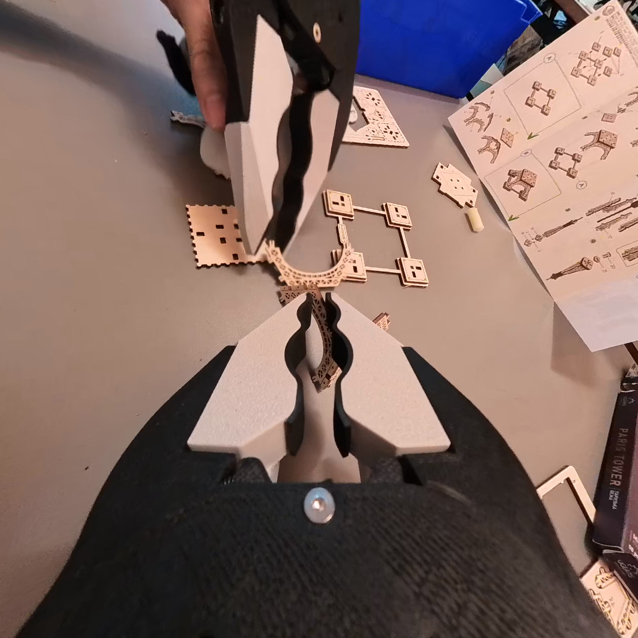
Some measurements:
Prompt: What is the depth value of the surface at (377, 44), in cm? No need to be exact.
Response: 30 centimeters

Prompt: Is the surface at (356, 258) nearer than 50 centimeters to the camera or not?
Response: Yes

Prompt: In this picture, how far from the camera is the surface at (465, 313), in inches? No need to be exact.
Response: 9 inches

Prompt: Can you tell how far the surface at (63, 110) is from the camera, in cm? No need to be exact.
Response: 17 centimeters

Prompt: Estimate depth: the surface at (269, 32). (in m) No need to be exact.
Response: 0.12 meters

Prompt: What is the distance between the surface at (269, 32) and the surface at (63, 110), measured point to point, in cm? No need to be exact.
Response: 15 centimeters

